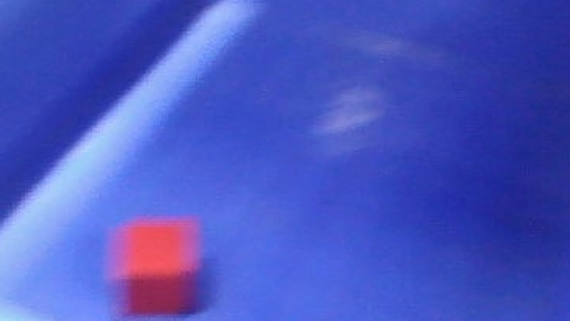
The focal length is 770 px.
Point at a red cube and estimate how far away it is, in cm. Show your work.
Position in the image: (154, 254)
Edge pixels: (155, 218), (155, 313)
Size in pixels = 313 - 218 = 95 px
True size ≈ 4.9 cm
Distance from the camera = focal length · true size / size in pixels = 770 · 4.9 / 95 = 39.7 cm
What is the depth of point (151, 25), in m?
0.580
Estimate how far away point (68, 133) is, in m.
0.508
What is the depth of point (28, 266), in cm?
42.8
